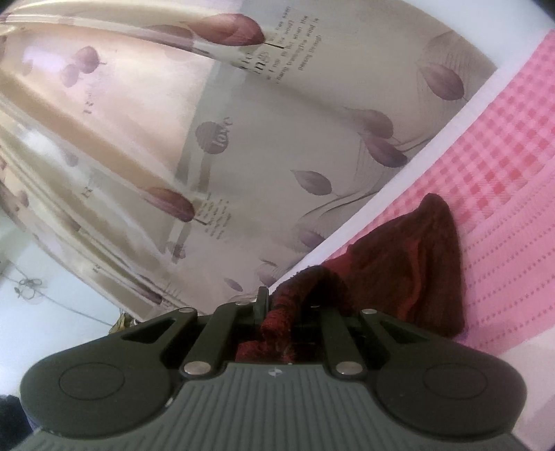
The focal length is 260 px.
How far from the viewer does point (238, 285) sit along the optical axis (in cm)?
84.8

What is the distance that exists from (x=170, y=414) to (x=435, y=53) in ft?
1.571

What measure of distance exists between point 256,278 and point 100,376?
761mm

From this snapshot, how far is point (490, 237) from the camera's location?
0.181 metres

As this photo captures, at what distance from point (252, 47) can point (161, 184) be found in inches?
15.42

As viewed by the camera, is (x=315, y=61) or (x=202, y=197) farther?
(x=202, y=197)

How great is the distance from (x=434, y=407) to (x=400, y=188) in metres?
0.412

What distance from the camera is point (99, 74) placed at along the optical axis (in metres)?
0.459

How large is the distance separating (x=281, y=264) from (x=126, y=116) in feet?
1.858

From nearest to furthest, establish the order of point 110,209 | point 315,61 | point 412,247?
point 412,247
point 315,61
point 110,209

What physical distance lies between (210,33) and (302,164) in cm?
30.2

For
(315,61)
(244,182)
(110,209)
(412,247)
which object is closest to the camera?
(412,247)

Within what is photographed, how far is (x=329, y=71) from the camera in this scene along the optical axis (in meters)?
0.328

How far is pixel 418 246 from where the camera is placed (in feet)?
0.723

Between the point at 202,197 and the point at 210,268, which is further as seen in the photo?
the point at 210,268

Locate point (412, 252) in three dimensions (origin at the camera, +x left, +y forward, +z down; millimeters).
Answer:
(-131, 222, 20)

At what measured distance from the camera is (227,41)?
314mm

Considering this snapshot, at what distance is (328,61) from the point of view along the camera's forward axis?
0.322 m

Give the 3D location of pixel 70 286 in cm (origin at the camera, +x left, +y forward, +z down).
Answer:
(139.5, 130.0, 36.9)

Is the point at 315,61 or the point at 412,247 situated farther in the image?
the point at 315,61

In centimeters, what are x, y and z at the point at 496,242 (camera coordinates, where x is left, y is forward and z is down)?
(-20.2, 17.2, 1.0)

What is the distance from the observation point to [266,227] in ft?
2.058

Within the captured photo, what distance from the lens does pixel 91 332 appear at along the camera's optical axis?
1284 mm
